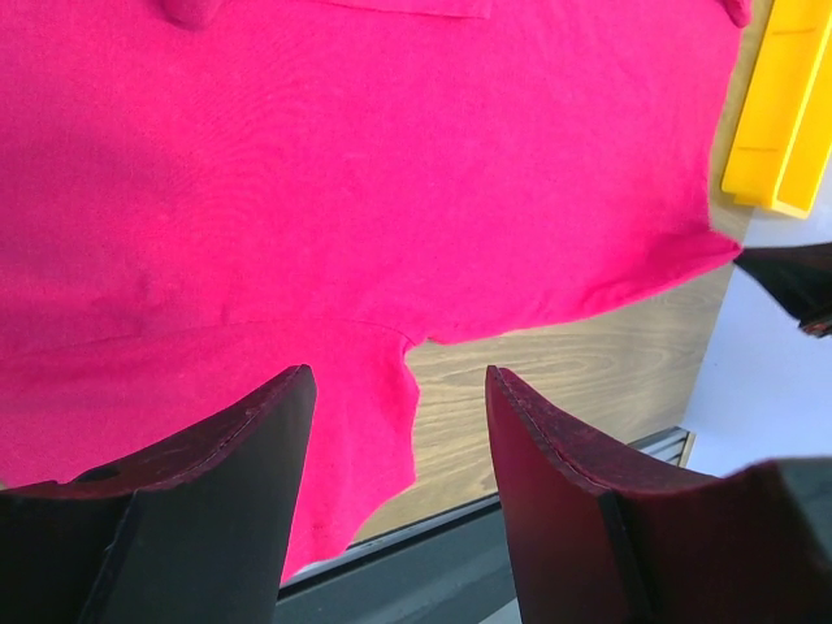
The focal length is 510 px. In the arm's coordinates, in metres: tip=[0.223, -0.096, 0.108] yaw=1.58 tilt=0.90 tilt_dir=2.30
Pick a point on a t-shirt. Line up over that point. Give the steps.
T-shirt: pixel (252, 189)
Where the gripper would land: (249, 302)
Offset right in the picture ≈ 0.007 m
Offset up in the picture ≈ 0.047 m
Picture right, in the arm's axes = (cos(yaw), sin(yaw)) = (cos(1.58), sin(1.58)) = (-0.009, 1.000)
Picture up, in the arm's axes = (-sin(yaw), cos(yaw)) = (-1.000, -0.009)
Move = offset right × picture right + offset up × picture up = 0.007 × (-0.009, 1.000) + 0.047 × (-1.000, -0.009) = (-0.047, 0.007) m
New position = tip + move = (0.223, -0.096) + (-0.047, 0.007) = (0.176, -0.089) m
Length of the move = √((-0.047)² + 0.007²) = 0.048 m
Already lined up (within 0.02 m)? 0.048 ≥ 0.02, so no
